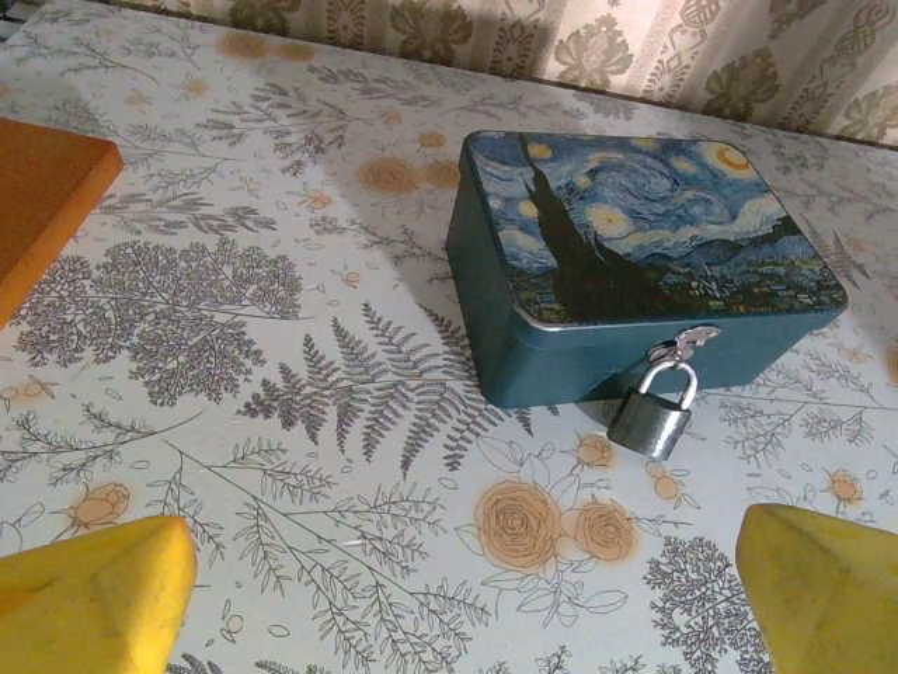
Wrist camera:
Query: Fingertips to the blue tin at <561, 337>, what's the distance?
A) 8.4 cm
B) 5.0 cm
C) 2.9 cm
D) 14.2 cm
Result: D) 14.2 cm
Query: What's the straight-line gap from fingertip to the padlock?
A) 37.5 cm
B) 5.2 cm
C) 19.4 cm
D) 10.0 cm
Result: C) 19.4 cm
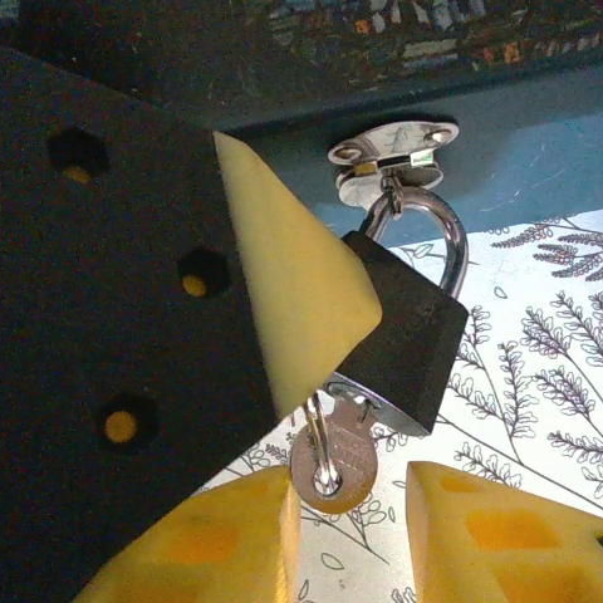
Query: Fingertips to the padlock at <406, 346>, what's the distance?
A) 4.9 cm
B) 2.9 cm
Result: B) 2.9 cm
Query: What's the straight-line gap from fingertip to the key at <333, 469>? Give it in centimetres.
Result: 1.3 cm.
